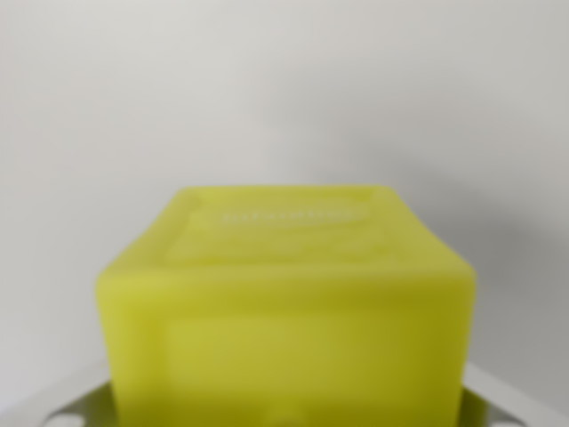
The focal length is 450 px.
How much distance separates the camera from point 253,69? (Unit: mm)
The depth is 246 mm.

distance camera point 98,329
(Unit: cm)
Its depth is about 29.0 cm.

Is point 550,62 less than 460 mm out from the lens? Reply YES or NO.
YES

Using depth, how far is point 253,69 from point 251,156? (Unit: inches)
About 1.9 in apart.

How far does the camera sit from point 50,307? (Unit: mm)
About 285 mm from the camera.

